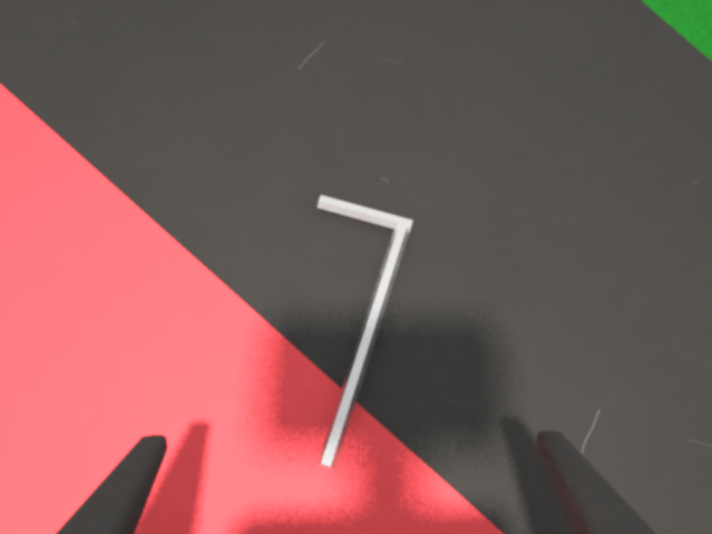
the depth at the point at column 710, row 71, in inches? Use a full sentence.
From the viewpoint of this photo, the point at column 710, row 71 is 10.9 in away.
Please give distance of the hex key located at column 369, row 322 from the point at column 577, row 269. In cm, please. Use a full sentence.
Taking depth into account, the hex key located at column 369, row 322 and the point at column 577, row 269 are 7.5 cm apart.
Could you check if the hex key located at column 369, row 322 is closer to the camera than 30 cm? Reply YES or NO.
YES
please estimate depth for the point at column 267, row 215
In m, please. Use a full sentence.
The distance between the lens and the point at column 267, row 215 is 0.222 m.
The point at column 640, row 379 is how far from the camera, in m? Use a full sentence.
The point at column 640, row 379 appears at a camera distance of 0.197 m.
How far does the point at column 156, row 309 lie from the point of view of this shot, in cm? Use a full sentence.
The estimated depth of the point at column 156, row 309 from the camera is 20.0 cm.
